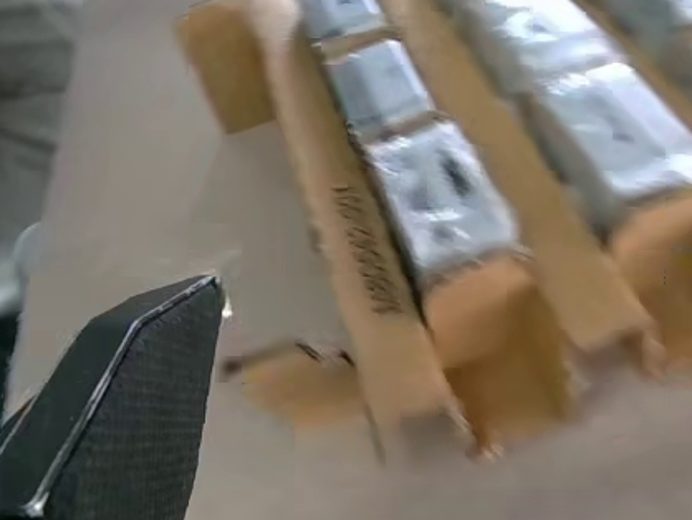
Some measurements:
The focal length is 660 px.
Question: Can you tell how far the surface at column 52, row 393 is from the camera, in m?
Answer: 0.068 m.

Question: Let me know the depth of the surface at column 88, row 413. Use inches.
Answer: 2.5 in.

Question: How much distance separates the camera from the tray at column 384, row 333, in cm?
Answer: 14.1 cm.

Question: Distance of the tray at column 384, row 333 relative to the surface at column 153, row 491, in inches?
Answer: 2.9 in.

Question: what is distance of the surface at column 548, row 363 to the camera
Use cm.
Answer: 14.7 cm.

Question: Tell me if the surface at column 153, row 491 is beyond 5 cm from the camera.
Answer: Yes.

